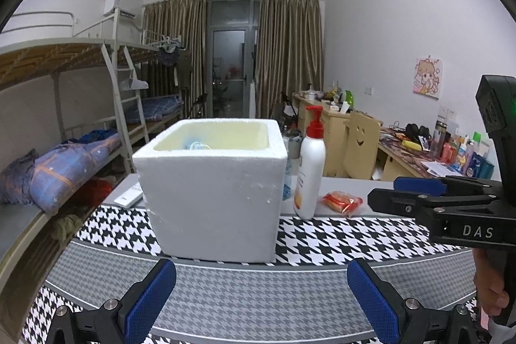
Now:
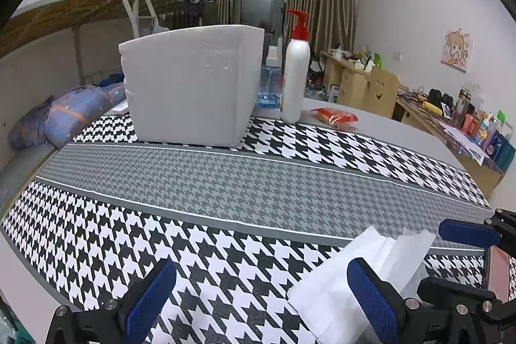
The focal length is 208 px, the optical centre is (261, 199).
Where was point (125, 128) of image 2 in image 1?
[138, 231]
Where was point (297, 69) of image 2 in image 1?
[316, 171]
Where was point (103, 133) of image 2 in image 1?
[113, 234]
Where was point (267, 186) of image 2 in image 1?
[312, 301]
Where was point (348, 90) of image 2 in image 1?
[325, 134]
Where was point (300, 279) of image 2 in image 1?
out of view
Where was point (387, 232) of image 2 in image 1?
hidden
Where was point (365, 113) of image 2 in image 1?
[361, 182]
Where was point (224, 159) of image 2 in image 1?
[266, 278]
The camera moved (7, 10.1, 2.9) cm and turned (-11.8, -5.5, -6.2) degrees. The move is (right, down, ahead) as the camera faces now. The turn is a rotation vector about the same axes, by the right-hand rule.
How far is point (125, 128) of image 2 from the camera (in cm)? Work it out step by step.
Match in image 1: (138, 231)
Lens distortion: too large to triangulate
Depth by eye ≈ 31.6 cm
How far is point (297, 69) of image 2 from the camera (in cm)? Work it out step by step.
Match in image 1: (316, 171)
Lens distortion: too large to triangulate
Depth by eye ≈ 26.9 cm
